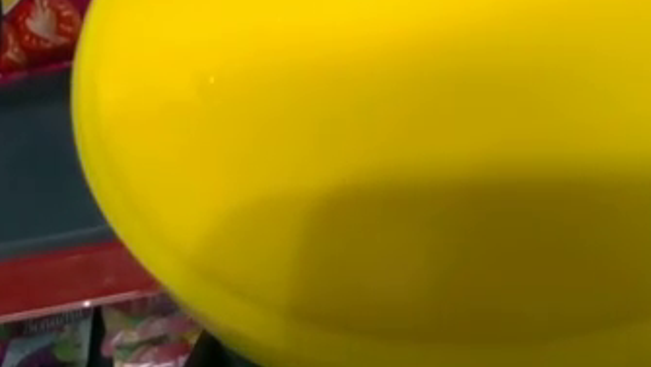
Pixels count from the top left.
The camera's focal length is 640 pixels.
Query: What's the 3D distance the point at x=51, y=63 to the point at x=28, y=290?
a. 0.089 m
b. 0.132 m
c. 0.196 m
Result: c
Query: Tell me how far it is between the point at x=84, y=348 and the point at x=49, y=86.
a. 0.671 m
b. 0.407 m
Result: b
Query: What's the camera's distance to the point at x=28, y=290?
a. 0.693 m
b. 0.392 m
Result: b
Query: Distance from the point at x=45, y=303 to the point at x=35, y=53?
a. 0.203 m
b. 0.338 m
c. 0.565 m
d. 0.944 m
Result: a
Query: the depth at the point at x=49, y=86?
a. 0.504 m
b. 0.725 m
Result: a
Query: Looking at this photo, what's the depth of the point at x=84, y=348?
a. 1.712 m
b. 0.789 m
Result: b
Query: In this picture, how far from the camera is the point at x=51, y=63?
a. 0.977 m
b. 0.507 m
Result: b
